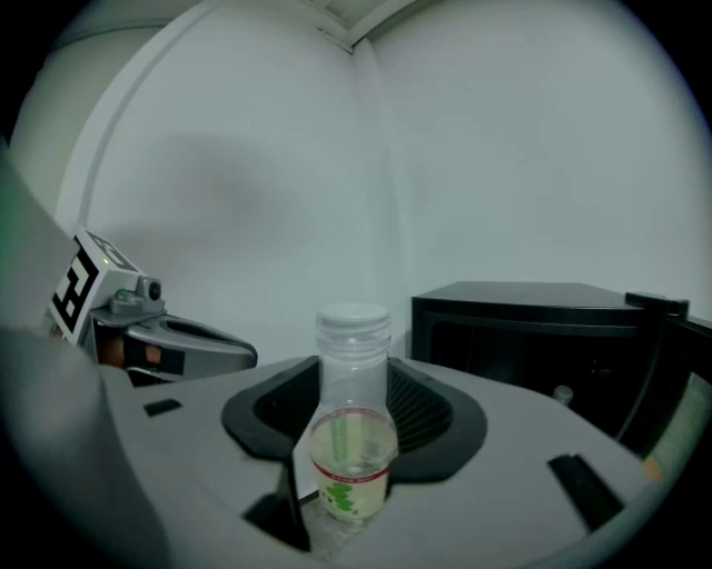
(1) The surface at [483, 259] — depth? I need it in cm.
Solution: 43.9 cm from the camera.
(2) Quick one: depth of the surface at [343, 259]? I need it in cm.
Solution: It's 59.8 cm away.
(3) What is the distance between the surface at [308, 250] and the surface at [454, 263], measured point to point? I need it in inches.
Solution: It comes to 18.8 in.
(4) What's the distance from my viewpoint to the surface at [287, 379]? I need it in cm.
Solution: Roughly 7.1 cm from the viewpoint.
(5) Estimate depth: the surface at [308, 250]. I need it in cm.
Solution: Roughly 50.8 cm.
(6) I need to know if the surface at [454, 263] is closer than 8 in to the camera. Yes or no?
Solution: no
